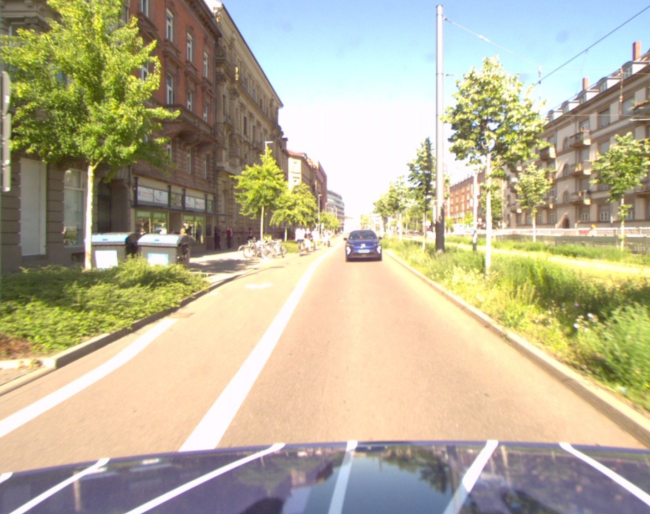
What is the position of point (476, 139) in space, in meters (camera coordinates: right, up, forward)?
(3.87, 2.98, 10.04)

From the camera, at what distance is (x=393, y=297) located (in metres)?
10.2

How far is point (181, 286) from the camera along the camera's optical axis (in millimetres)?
10436

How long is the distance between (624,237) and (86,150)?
73.5ft

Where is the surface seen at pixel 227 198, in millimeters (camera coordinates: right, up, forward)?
(-8249, 5130, 36152)

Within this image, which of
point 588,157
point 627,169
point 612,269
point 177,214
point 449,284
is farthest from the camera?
point 588,157

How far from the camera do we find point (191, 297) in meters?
10.5

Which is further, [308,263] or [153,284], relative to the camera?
[308,263]

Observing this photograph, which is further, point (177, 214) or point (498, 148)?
point (177, 214)

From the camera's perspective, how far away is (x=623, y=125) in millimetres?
35955

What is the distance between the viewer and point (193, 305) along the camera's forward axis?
33.8ft

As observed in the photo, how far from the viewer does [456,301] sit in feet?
28.8

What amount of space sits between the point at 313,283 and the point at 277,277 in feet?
8.00

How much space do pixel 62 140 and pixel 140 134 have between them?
1.66 metres

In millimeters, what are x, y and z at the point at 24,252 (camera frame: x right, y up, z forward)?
(-10226, 193, 15027)

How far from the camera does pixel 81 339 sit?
628cm

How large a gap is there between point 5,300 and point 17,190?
392 inches

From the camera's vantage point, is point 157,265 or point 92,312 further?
point 157,265

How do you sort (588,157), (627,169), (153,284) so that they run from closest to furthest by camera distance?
(153,284)
(627,169)
(588,157)

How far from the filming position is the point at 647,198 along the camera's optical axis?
109 feet

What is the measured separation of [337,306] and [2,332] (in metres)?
5.69

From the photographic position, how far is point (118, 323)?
22.9 ft

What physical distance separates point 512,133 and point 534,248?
18047 millimetres
